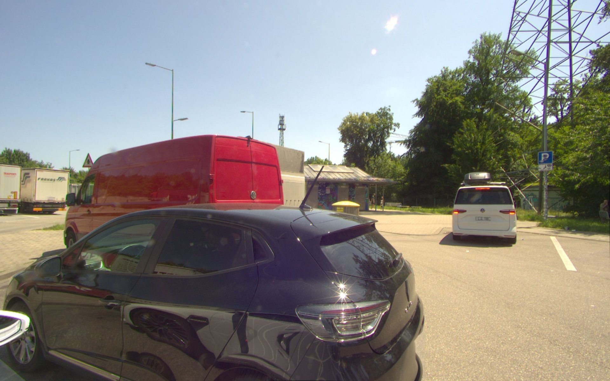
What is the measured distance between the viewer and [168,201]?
5.41m

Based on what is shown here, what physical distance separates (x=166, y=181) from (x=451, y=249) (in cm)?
786

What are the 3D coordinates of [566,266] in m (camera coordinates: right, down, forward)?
(5.71, 1.47, 6.81)

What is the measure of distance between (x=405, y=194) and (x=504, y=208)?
5269 cm

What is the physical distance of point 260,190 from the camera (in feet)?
18.6

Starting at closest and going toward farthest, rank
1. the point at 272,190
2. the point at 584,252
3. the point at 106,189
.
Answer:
1. the point at 272,190
2. the point at 106,189
3. the point at 584,252

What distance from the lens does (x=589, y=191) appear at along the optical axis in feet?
82.5

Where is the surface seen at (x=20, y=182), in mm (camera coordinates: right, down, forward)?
(-23299, -1082, 25507)

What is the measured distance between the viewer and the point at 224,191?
5064 mm

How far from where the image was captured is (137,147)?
21.0 ft

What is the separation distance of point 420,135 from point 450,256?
1767 inches

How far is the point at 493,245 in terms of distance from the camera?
988 cm

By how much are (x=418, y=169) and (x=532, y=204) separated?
73.6 feet

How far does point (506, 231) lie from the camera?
31.7 ft

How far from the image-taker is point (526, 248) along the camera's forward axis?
368 inches

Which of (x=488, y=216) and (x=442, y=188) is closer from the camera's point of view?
(x=488, y=216)

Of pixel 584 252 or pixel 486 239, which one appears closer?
pixel 584 252

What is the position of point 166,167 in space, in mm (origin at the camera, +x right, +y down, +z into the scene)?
(-2499, -503, 5604)

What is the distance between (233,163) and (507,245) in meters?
9.11

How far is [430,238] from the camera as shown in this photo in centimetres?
1158

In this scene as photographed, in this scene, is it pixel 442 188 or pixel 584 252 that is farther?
pixel 442 188

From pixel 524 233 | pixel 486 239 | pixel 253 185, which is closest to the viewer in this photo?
pixel 253 185

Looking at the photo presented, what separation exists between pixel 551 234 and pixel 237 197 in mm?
13321
